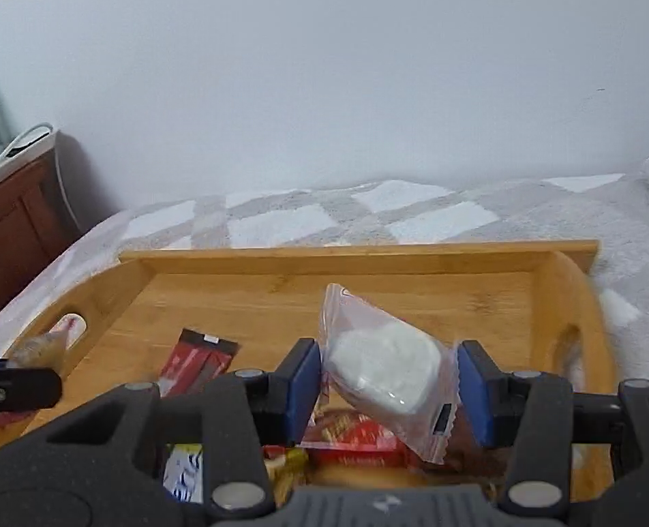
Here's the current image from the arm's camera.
the spot at pixel 435,192 to the spot at pixel 596,464 depth separation (millimetres) = 346
the spot at pixel 184,300 distance to camera (millimetres) = 370
depth excess of the spot at pixel 259,166 over the spot at pixel 538,168 (millimetres) = 113
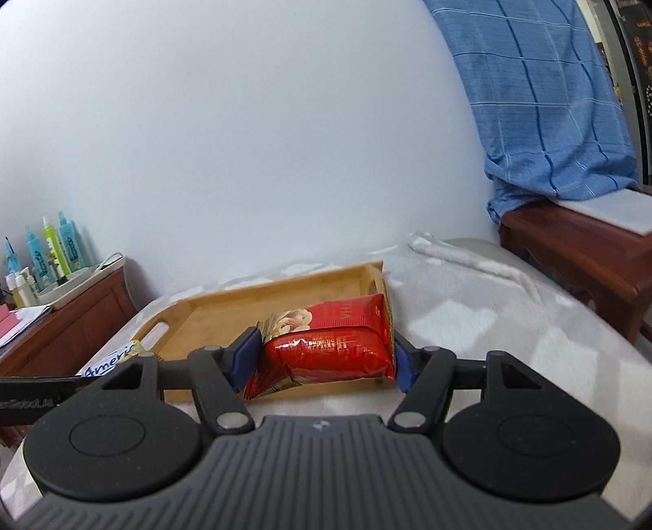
the spot at pixel 306,40 distance to camera (millimetres) = 535
